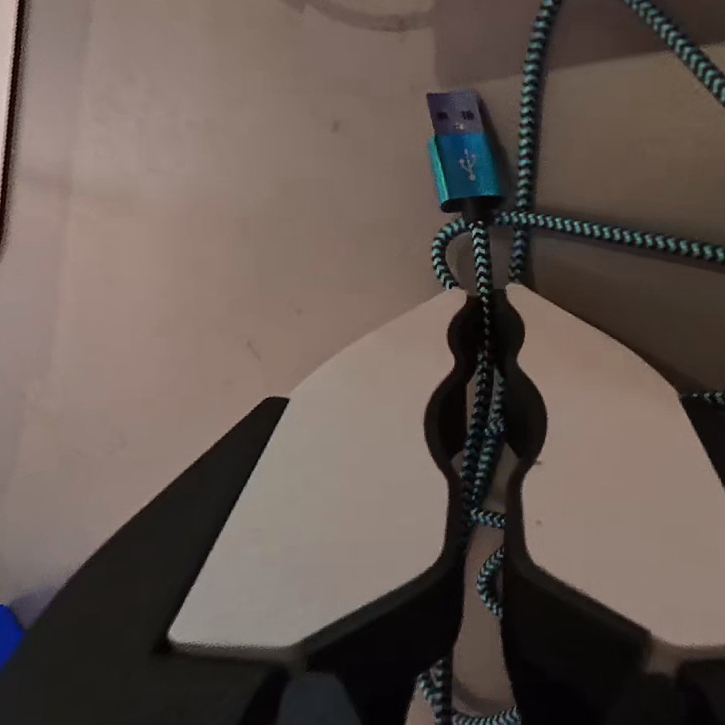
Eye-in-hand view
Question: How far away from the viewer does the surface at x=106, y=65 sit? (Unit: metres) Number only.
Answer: 0.274

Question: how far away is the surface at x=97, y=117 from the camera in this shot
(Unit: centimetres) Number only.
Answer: 28.3

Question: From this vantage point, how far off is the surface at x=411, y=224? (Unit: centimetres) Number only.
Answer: 16.7

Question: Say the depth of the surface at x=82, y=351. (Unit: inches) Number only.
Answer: 12.2

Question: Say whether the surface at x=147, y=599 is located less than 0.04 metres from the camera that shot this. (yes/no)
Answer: No.

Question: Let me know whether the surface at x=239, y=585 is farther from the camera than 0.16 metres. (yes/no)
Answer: No.

